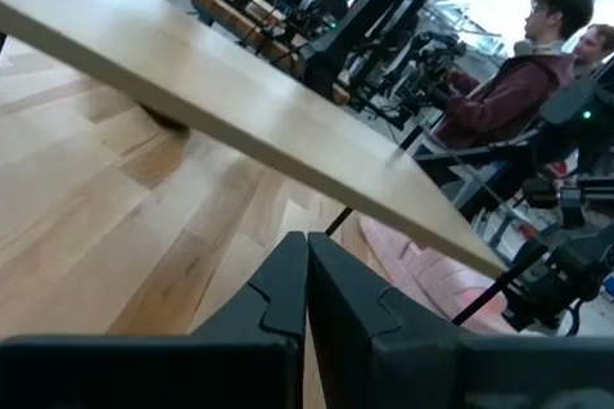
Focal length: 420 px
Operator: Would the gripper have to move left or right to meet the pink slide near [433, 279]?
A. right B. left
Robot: A
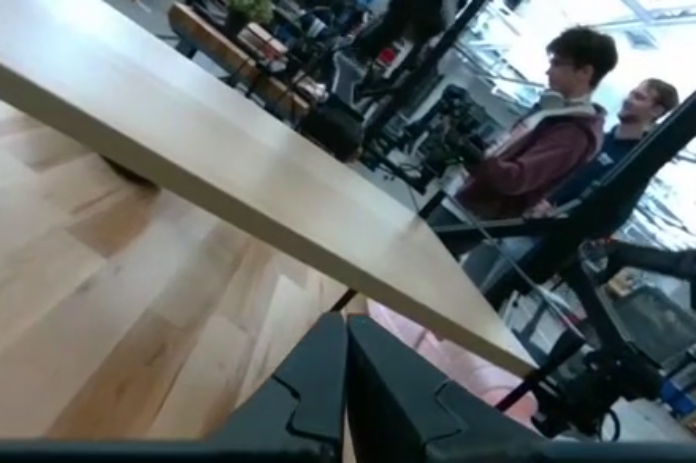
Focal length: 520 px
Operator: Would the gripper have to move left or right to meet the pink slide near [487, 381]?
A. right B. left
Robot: A
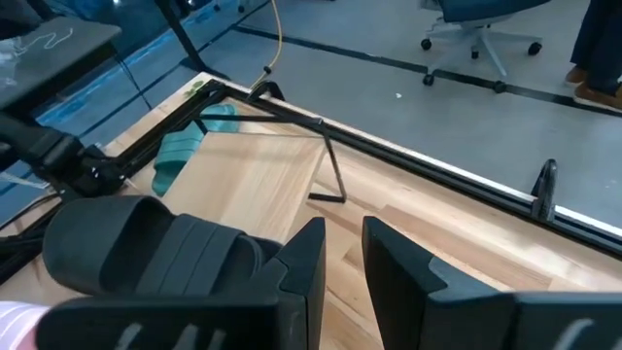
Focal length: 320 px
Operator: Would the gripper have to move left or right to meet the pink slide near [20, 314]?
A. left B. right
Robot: A
